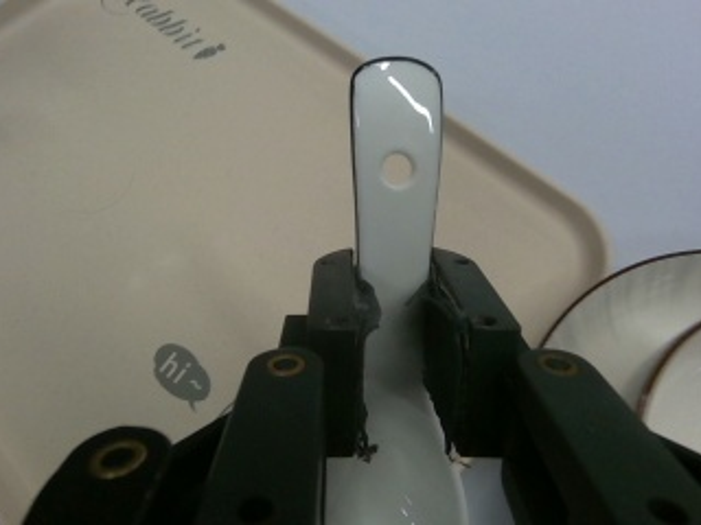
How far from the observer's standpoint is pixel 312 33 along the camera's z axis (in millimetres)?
279

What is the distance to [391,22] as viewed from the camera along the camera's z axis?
0.959 feet

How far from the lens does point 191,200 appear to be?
0.810ft

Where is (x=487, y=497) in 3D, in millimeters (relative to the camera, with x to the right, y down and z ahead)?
(54, 93, 187)

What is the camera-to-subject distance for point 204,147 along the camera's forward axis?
0.26 meters

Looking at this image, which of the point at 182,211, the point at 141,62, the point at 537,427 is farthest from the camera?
the point at 141,62

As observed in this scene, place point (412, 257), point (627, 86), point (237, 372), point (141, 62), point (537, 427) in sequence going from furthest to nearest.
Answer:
point (141, 62)
point (627, 86)
point (237, 372)
point (412, 257)
point (537, 427)

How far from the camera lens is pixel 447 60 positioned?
0.913ft

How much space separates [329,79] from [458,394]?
0.768 feet

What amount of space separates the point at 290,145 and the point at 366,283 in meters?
0.18

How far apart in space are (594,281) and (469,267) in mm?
145

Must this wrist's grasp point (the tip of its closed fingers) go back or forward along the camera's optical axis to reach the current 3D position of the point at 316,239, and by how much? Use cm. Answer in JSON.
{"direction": "forward", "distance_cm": 12.2}

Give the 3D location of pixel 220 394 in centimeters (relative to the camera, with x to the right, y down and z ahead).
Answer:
(-5.7, 5.8, 20.8)

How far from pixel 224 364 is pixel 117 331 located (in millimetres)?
55

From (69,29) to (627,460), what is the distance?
36.7 centimetres

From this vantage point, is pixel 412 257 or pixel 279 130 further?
pixel 279 130

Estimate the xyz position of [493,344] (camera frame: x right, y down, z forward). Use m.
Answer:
(0.023, 0.013, 0.075)

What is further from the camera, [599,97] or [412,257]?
[599,97]

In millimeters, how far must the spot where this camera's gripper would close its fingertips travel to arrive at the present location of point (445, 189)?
142

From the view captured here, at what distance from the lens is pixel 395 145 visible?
87 mm

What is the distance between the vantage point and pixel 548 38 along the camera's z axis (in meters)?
0.28

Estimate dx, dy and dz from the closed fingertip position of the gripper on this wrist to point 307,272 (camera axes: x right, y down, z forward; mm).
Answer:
(-29, -2, 115)

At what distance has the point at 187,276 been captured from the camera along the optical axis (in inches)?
9.07

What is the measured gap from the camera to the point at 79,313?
8.89 inches

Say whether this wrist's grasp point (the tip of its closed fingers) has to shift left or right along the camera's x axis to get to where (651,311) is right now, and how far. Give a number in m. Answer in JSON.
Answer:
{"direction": "right", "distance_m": 0.117}
